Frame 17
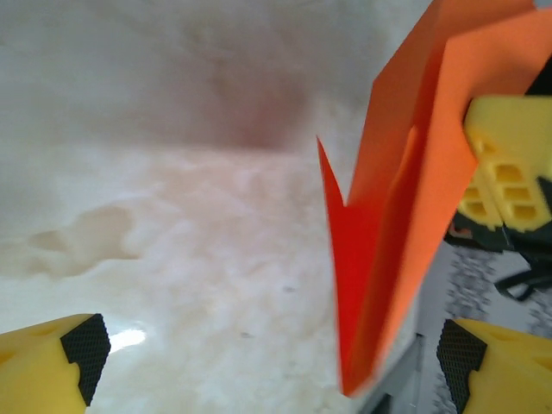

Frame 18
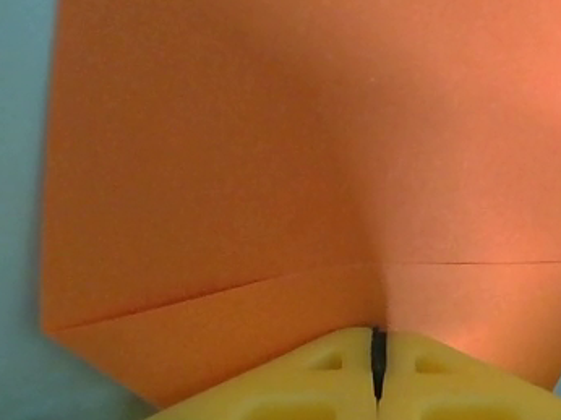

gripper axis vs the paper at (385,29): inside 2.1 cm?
no

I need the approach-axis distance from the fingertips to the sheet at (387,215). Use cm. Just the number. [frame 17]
3.5

